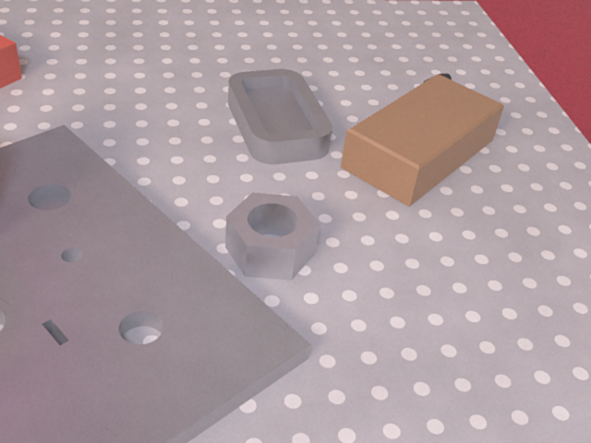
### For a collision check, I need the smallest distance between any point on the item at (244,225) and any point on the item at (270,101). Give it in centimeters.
5.1

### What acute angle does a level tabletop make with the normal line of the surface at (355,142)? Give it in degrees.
0

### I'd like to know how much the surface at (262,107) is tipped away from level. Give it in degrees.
0

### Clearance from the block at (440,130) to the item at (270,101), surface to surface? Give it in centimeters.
1.4

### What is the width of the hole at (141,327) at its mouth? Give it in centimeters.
1.8

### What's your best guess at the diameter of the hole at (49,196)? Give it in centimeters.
2.0

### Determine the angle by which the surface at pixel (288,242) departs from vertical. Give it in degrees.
90

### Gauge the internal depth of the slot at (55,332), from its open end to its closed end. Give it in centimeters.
0.7

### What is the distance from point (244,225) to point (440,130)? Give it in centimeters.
13.2

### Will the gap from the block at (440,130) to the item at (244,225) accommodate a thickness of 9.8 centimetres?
no

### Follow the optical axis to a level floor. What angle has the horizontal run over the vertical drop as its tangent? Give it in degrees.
49

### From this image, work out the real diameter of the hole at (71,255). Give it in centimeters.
0.9

